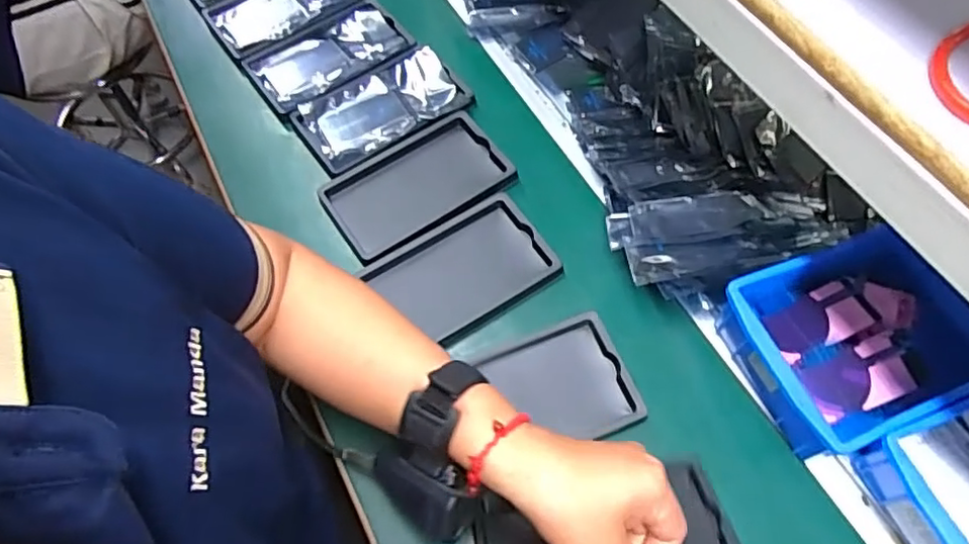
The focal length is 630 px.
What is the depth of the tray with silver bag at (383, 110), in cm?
61.4
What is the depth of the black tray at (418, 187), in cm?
56.5
